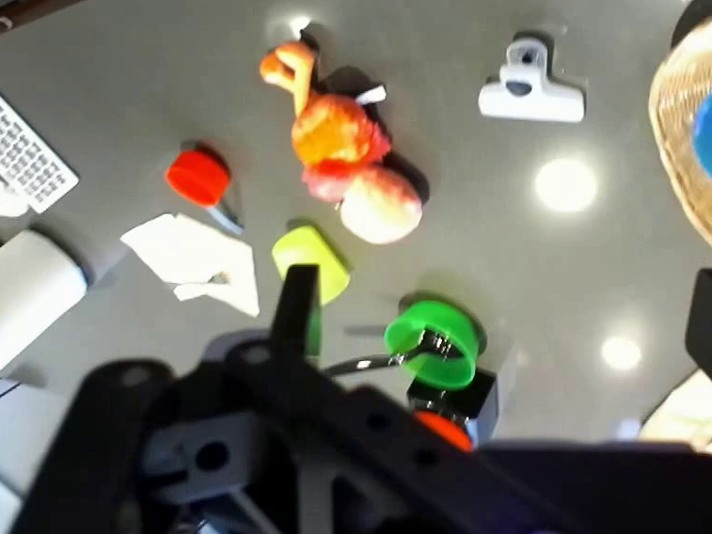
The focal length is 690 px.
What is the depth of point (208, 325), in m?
1.189
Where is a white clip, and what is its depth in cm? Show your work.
Pixel: (525, 98)
Opposite edges: (530, 120), (535, 39)
Size in pixels = sqrt((535 - 530)**2 + (120 - 39)**2) = 81 px
Real size ~ 6.8 cm
Distance = focal length * real size / size in pixels = 690 * 6.8 / 81 = 57.9 cm
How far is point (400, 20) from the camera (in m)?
0.611
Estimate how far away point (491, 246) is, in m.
0.732
